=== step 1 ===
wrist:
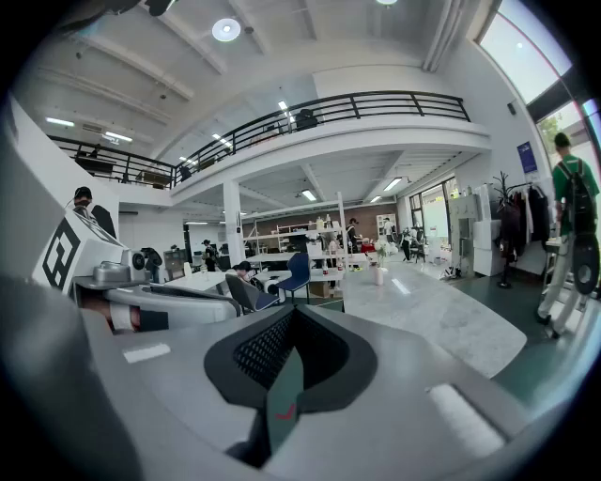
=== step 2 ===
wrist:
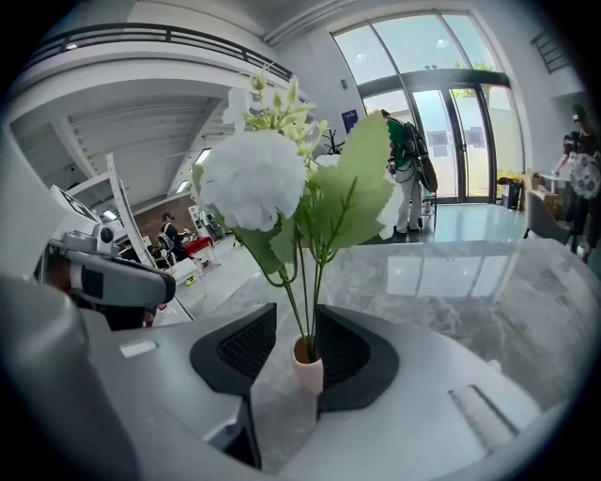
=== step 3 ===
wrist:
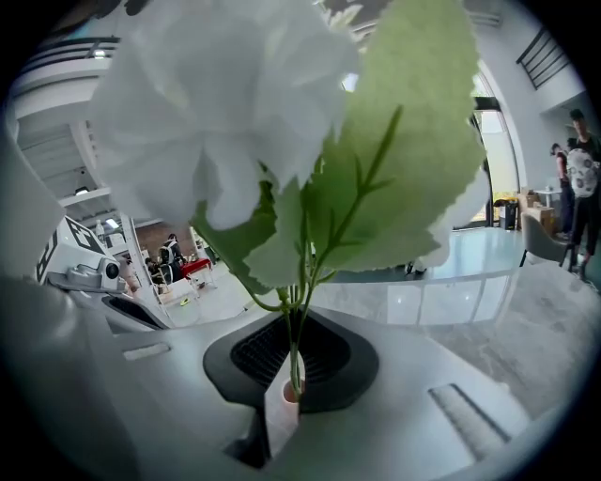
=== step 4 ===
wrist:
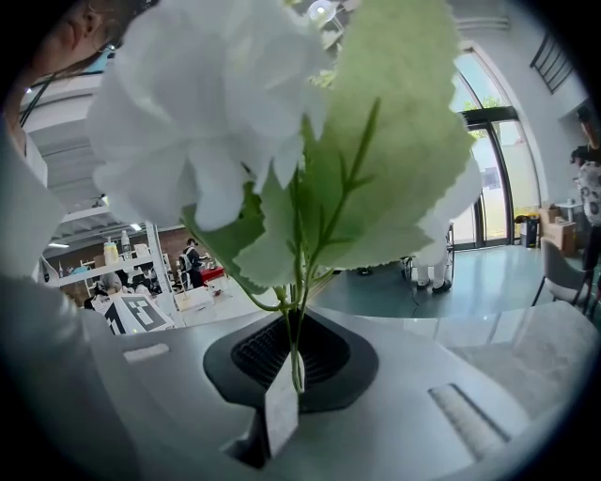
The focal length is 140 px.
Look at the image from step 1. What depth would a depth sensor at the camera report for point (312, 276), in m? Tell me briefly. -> Depth: 2.40m.
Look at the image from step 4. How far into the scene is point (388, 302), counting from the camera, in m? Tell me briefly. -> Close to 1.52m.
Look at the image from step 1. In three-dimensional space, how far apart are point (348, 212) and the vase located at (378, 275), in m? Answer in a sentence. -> It's about 4.83m.
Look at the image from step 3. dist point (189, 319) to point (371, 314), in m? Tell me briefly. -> About 2.89m apart.
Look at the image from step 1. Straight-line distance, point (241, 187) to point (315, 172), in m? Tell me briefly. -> Just about 2.07m.
